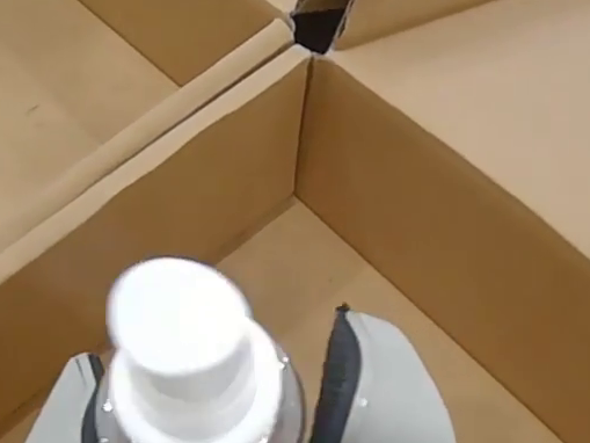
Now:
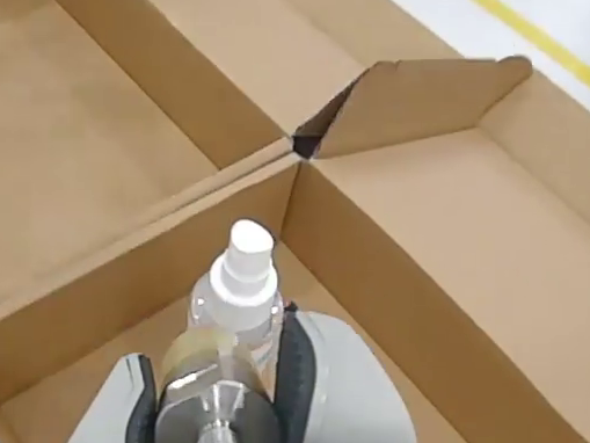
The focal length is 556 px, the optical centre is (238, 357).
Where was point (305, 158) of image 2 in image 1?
[318, 51]
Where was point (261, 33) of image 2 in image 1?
out of view
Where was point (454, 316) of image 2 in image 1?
out of view
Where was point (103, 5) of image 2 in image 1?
out of view
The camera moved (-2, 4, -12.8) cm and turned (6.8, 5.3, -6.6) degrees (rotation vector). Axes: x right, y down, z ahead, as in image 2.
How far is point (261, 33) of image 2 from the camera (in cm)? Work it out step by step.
Same point in image 1: out of view, so can't triangulate
Estimated depth ≈ 40.4 cm
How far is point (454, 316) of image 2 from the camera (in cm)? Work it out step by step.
Same point in image 1: out of view, so can't triangulate
Estimated depth ≈ 27.8 cm
